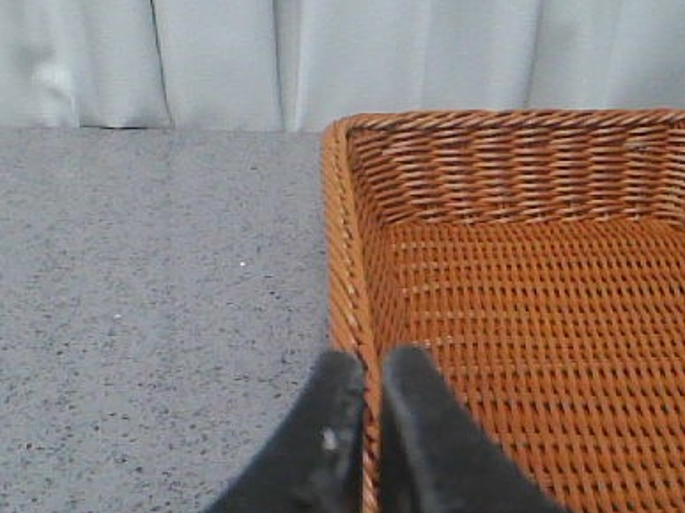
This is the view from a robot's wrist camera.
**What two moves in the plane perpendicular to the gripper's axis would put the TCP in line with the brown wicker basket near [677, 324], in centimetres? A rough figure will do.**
The gripper should go 15 cm right and 12 cm down.

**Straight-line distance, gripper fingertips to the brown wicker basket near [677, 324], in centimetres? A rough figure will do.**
Looks like 32 cm.

